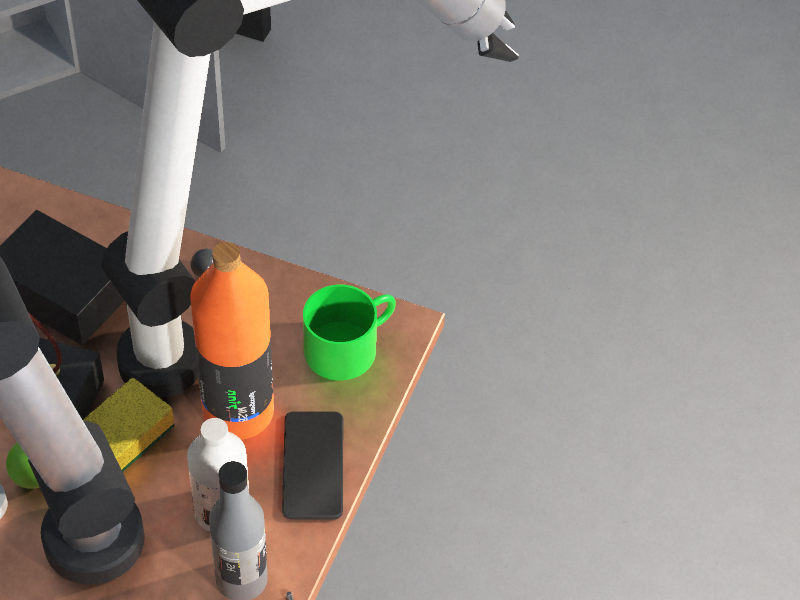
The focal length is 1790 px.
how about pixel (524, 246), is it farther than 2 metres from the camera
Answer in JSON. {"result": true}
Give me the range from the camera to the mug at (342, 330). (Unit: m) Answer in JSON. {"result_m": 2.28}
Along the viewing direction, how far away is the phone at (313, 465)? (Unit: m) Answer in JSON. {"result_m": 2.15}
Distance of the bottle at (233, 343) from camera < 4 metres? Answer in JSON. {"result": true}
Measure the straight-line distance from the phone at (313, 465) to the bottle at (233, 343). (Unit: m) Answer in JSON. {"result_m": 0.22}
